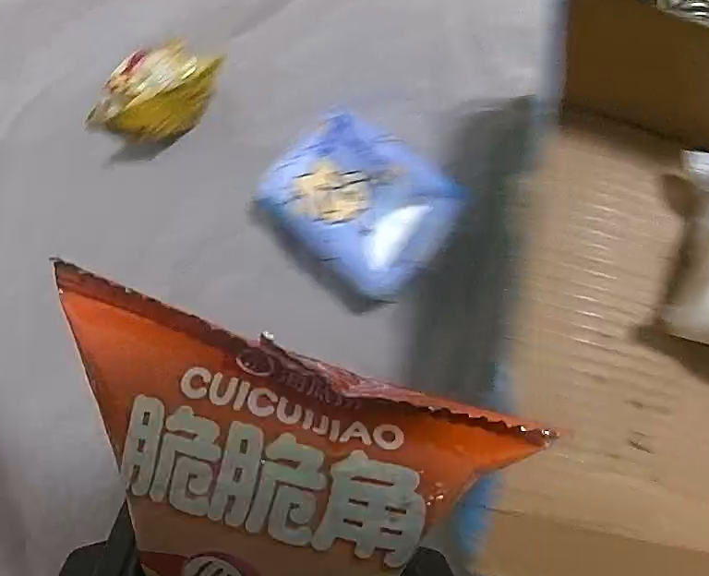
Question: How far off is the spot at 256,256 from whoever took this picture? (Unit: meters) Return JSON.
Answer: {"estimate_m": 0.311}

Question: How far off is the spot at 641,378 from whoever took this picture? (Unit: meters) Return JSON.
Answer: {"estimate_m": 0.286}

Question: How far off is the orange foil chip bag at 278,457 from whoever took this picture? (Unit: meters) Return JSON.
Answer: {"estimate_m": 0.081}

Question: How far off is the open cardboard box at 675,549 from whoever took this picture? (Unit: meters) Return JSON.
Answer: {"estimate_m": 0.260}

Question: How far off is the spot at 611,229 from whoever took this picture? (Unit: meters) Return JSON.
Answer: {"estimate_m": 0.302}

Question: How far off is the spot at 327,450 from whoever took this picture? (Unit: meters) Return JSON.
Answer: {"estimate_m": 0.081}

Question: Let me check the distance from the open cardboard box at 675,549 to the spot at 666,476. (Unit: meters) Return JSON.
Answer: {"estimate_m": 0.042}

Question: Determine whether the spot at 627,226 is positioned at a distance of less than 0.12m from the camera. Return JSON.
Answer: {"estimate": false}

